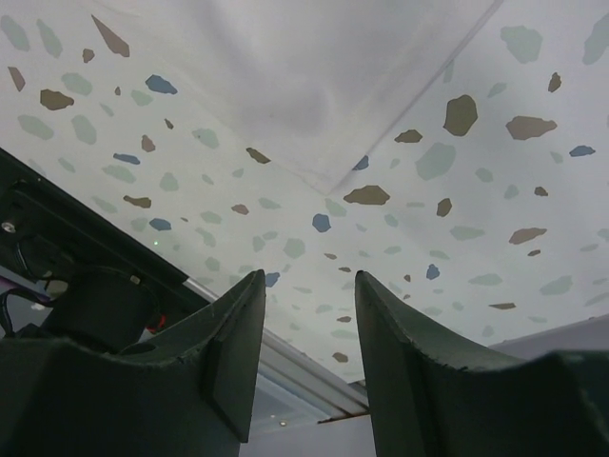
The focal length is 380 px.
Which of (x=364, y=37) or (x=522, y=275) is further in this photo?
(x=522, y=275)

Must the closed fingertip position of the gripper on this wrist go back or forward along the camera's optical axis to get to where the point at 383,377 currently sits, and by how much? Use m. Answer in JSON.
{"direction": "back", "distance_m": 0.057}

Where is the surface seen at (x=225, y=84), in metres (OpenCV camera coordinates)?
(-0.044, -0.075, 0.187)

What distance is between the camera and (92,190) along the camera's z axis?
0.817 feet

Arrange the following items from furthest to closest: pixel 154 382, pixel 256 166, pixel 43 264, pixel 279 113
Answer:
pixel 43 264 → pixel 256 166 → pixel 279 113 → pixel 154 382

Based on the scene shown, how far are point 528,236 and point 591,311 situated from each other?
98 mm

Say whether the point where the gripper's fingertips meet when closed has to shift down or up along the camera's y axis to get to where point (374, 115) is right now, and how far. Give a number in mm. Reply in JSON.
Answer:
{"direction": "up", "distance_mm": 78}

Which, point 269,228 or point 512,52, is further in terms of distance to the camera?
point 269,228

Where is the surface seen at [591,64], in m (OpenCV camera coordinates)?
(0.121, -0.073, 0.160)

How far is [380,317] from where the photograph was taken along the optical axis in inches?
3.80

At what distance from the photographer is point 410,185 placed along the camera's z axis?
0.704 ft

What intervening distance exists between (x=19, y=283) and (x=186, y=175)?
8.31 inches

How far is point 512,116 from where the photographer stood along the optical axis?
0.590 ft

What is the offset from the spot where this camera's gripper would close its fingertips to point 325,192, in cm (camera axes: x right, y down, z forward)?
(1.0, -4.3, 7.7)

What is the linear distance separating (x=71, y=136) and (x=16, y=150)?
0.046 metres

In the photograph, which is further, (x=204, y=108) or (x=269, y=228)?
(x=269, y=228)

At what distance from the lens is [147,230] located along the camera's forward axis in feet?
0.882

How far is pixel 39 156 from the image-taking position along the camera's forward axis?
234 mm

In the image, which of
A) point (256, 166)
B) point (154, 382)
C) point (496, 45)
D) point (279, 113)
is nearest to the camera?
point (154, 382)

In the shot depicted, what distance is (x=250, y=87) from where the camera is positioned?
0.612ft

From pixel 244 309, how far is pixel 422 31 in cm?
13.8

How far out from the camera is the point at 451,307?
0.286 m

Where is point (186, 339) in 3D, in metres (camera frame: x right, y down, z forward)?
(-0.027, 0.022, 0.080)

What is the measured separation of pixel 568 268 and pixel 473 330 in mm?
90

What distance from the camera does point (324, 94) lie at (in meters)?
0.185

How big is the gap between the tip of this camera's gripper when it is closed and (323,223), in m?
0.098
